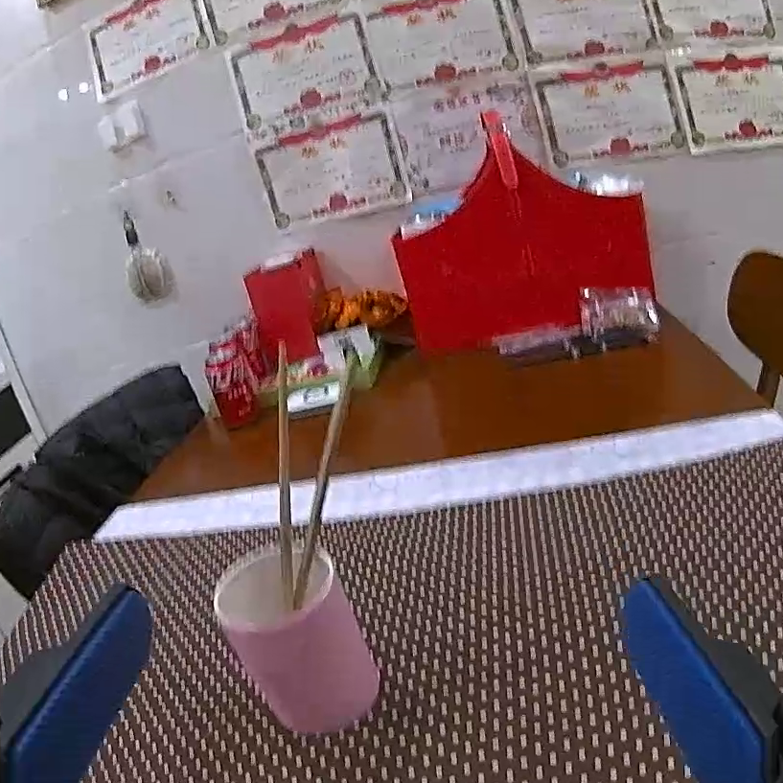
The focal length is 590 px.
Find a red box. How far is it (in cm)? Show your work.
Location: (286, 291)
Opposite edges: (255, 317), (319, 300)
Apparent span = √((319 - 255)² + (317 - 300)²) = 66 px
Actual span ≈ 12.0 cm
Depth = focal length × actual span / apparent span = 590 × 12.0 / 66 = 107.3 cm
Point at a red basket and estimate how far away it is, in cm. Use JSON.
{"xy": [515, 261], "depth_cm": 88.8}
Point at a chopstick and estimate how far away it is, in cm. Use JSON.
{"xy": [307, 560], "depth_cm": 37.0}
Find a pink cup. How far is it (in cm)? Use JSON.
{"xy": [307, 658], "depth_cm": 33.3}
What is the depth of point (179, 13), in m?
0.935
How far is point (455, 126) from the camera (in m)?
0.990
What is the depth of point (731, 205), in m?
0.962
